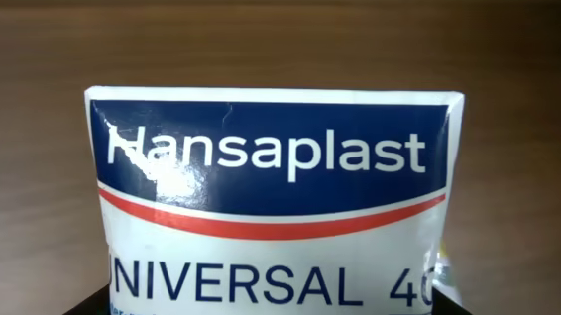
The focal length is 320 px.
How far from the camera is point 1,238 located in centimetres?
27.3

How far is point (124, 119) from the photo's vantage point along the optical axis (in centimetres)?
6.1

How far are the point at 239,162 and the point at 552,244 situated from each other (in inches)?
19.50

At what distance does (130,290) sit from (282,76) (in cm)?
36.5

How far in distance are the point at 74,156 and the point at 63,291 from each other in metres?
0.126

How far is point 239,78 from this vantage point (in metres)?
0.386

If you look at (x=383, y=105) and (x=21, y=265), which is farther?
(x=21, y=265)

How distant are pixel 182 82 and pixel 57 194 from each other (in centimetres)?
17.1

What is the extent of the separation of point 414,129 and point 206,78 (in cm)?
34.4

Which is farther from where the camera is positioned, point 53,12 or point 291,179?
point 53,12

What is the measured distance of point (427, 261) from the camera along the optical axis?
6.2 centimetres

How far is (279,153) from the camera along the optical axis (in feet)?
0.201

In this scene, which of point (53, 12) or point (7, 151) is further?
point (53, 12)

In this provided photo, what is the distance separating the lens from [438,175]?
6.2 cm

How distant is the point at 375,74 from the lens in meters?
0.436

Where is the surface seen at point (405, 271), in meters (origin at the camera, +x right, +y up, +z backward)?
(0.024, -0.022, -0.061)

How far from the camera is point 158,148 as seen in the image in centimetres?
6.1

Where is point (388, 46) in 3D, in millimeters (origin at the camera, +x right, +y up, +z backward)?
(152, 158, -460)

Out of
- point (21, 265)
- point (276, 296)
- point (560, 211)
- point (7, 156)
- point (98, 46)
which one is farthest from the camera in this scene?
point (560, 211)

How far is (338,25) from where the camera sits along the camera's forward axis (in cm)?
45.3

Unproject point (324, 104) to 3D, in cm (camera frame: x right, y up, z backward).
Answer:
(0.9, 1.0, -6.3)

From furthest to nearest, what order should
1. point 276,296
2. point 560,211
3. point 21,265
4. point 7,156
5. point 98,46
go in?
point 560,211, point 98,46, point 7,156, point 21,265, point 276,296
